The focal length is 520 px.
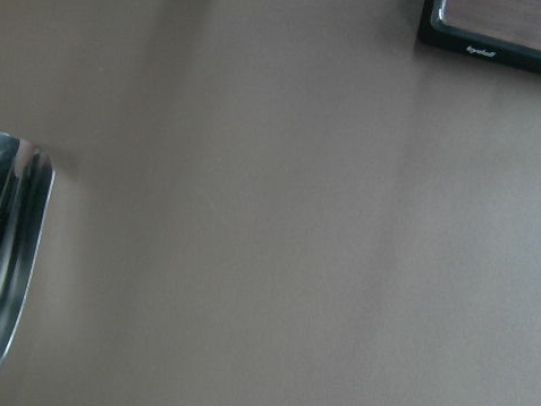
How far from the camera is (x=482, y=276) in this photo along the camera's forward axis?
0.936 feet

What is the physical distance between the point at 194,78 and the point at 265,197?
0.08m

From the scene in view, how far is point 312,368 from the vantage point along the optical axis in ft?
0.89

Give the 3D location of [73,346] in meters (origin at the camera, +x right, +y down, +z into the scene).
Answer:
(-0.099, 0.072, 0.261)

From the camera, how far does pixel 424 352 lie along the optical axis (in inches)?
10.89

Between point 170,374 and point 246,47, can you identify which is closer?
point 170,374

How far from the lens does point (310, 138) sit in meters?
0.29

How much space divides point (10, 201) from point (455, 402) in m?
0.25

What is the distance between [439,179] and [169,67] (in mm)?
159

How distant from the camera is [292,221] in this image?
28.0cm

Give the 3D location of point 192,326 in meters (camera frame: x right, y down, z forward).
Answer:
(-0.040, 0.063, 0.267)

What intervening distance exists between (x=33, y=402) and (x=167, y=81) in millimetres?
178

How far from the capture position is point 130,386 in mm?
261

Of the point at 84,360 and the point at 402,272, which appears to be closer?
the point at 84,360

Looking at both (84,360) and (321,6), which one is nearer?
(84,360)

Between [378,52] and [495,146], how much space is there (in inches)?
3.30

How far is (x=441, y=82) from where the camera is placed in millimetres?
299

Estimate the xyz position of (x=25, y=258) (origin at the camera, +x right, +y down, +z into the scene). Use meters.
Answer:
(-0.116, 0.026, 0.246)

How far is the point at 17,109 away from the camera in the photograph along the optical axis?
27.4 centimetres

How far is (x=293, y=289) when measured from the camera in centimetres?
27.5

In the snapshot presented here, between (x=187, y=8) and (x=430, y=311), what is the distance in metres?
0.21
